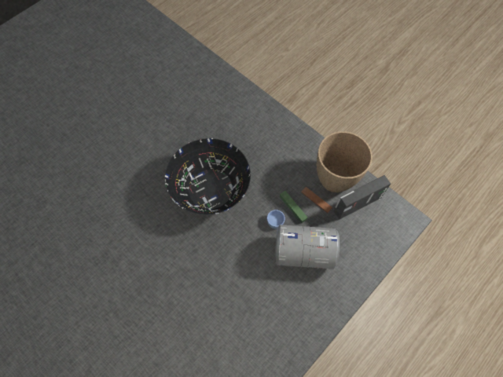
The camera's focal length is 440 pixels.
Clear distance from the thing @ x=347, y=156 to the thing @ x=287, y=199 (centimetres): 6.6 centimetres
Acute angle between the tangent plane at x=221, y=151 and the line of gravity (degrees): 30 deg
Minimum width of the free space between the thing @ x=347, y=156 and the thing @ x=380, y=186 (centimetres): 1.1 centimetres
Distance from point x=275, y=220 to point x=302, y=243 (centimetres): 10.6 centimetres
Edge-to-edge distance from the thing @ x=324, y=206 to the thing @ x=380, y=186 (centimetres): 0.6 centimetres
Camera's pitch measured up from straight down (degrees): 25 deg
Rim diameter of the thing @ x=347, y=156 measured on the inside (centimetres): 9.5 centimetres
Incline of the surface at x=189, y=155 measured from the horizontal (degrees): 61 deg
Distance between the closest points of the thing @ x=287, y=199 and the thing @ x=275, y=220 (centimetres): 2.2 centimetres
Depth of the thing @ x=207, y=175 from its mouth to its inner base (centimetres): 6.2 centimetres
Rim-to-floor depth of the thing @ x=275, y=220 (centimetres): 1.4 centimetres
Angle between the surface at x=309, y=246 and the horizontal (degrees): 16 deg
